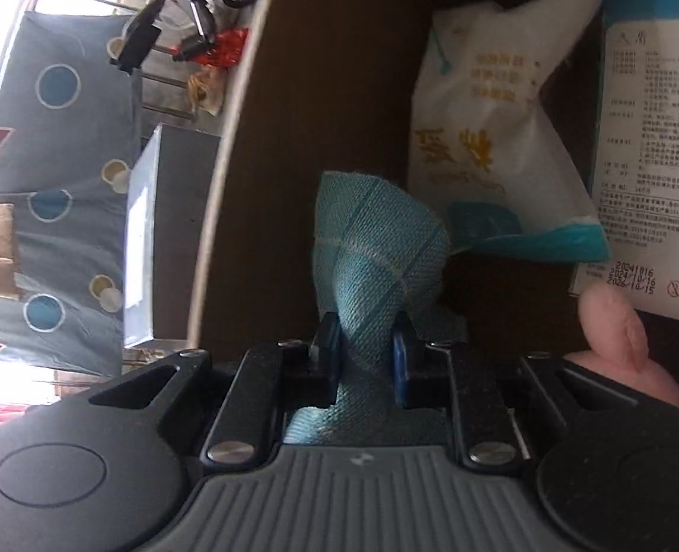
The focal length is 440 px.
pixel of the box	(x=321, y=65)
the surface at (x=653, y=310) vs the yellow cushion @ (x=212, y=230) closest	Yellow cushion not found
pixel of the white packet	(x=493, y=124)
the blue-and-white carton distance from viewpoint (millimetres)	120
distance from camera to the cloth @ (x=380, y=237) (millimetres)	129
